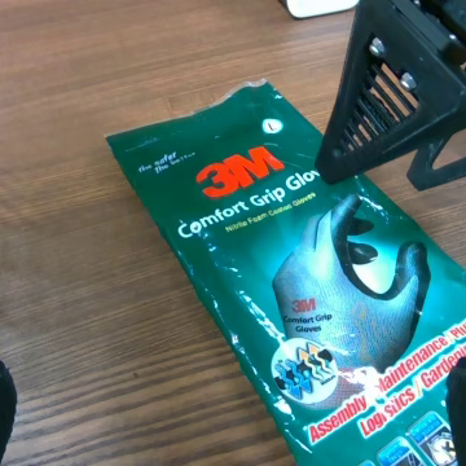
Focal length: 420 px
From the fingertips, the distance to the green glove pack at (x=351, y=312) comes to 13.5 cm.
